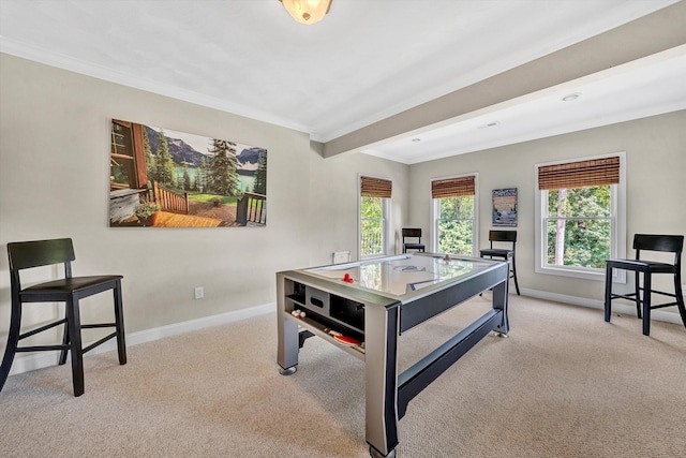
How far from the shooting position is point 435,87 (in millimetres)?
2553

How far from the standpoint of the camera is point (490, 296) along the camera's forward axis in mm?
3982

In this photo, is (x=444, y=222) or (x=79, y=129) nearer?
(x=79, y=129)

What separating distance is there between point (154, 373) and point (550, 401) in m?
2.70

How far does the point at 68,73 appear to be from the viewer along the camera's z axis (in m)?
2.16

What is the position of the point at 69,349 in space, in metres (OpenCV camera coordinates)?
(-1.77, 0.77, 1.75)

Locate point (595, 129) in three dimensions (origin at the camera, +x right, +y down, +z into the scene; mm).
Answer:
(3226, -1274, 3479)

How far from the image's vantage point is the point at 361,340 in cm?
150

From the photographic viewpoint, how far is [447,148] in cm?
467

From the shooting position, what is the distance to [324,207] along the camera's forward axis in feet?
13.4

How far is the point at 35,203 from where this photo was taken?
2.06 metres

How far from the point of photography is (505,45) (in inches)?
77.1

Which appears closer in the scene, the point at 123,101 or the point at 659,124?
the point at 123,101

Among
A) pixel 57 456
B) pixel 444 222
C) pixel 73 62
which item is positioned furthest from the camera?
pixel 444 222

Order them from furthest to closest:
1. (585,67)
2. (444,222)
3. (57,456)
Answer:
1. (444,222)
2. (585,67)
3. (57,456)

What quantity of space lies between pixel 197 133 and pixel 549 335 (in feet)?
13.3

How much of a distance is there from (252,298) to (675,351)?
4006mm

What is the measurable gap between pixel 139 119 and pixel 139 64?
18.1 inches

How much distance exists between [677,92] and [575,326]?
2.54m

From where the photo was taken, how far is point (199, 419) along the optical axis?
1.54 metres

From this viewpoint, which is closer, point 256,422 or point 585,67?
point 256,422

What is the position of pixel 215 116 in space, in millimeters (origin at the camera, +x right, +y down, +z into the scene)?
(-1348, -1194, 2889)

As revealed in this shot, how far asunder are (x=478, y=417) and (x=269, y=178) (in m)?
2.93
